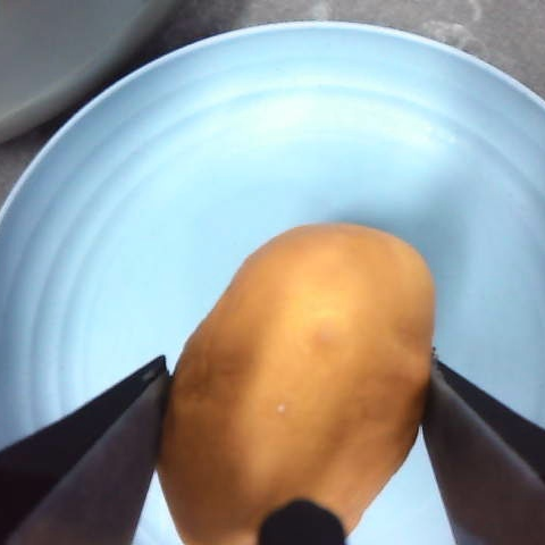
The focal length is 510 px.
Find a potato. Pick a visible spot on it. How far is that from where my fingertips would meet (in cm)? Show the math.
Where the fingertips would meet: pixel (293, 369), depth: about 13.4 cm
Potato: pixel (303, 362), depth: about 10.1 cm
Forward = object depth - fingertip depth = 10.1 - 13.4 = -3.3 cm
Right of the fingertips: about 0.2 cm
Down from the fingertips: about -0.8 cm
Distance = sqrt(forward^2 + right^2 + down^2) = sqrt((-3.3)^2 + 0.2^2 + (-0.8)^2) = 3.4 cm
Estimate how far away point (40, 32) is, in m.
0.128
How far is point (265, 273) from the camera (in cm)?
11.4
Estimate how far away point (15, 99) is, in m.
0.142
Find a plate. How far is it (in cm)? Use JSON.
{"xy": [296, 124], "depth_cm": 17.1}
